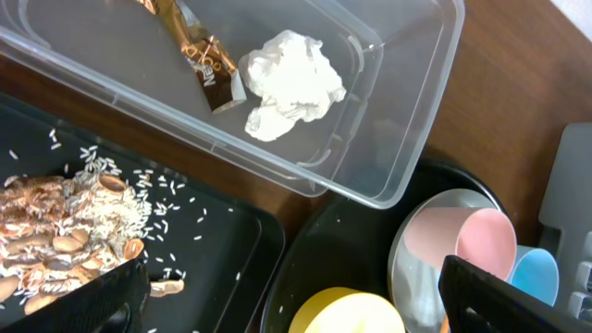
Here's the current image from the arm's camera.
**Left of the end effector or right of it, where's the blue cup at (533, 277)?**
Right

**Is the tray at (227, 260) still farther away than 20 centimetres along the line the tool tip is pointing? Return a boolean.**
False

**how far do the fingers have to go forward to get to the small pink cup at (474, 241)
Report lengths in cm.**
16.6 centimetres

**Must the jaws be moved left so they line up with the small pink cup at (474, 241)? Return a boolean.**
False

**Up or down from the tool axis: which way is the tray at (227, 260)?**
Down

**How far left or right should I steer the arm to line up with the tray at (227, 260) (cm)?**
6.4 centimetres left

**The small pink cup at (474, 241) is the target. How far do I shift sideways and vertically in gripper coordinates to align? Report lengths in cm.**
17.9 centimetres right and 12.8 centimetres down

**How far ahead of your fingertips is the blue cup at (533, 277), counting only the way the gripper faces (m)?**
0.161 metres

